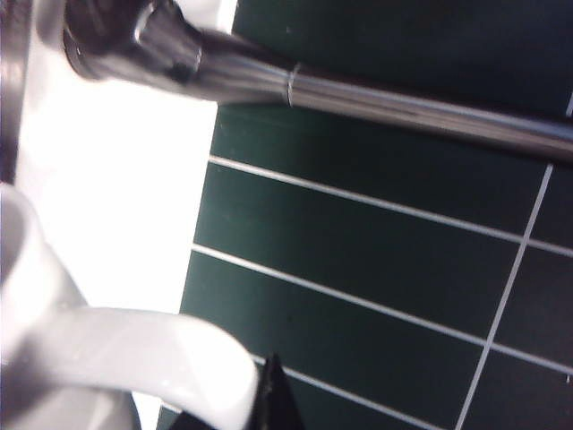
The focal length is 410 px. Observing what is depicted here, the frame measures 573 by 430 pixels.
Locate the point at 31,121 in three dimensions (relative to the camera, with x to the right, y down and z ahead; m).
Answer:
(-0.152, -0.054, 0.239)

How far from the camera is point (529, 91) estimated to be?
256 millimetres

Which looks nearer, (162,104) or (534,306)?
(534,306)

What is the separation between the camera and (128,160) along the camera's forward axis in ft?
1.073

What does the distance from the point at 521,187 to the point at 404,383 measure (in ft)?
0.526

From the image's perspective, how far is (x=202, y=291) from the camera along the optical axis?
0.344 metres

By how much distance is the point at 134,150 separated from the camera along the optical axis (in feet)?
1.084

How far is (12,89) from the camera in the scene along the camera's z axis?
0.711 ft

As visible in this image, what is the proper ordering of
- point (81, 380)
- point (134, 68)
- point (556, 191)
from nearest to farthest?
point (81, 380)
point (134, 68)
point (556, 191)

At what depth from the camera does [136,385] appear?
0.073 m

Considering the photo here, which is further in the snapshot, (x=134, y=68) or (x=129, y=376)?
(x=134, y=68)

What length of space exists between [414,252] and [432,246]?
0.013 meters

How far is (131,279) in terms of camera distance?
0.349 meters

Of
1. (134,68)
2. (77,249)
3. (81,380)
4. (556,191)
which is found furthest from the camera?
(77,249)

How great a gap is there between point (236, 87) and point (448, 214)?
0.163m

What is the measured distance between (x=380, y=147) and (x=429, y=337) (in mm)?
139

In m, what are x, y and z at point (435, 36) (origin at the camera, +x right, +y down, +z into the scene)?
(0.094, -0.116, 0.268)

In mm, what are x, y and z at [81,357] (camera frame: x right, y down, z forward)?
(-38, 26, 75)

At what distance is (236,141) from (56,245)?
0.147 metres

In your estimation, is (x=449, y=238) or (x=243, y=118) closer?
(x=449, y=238)

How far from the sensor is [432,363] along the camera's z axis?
29.3 cm

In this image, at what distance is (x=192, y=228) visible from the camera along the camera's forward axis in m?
0.339

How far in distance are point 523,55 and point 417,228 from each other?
12.7cm
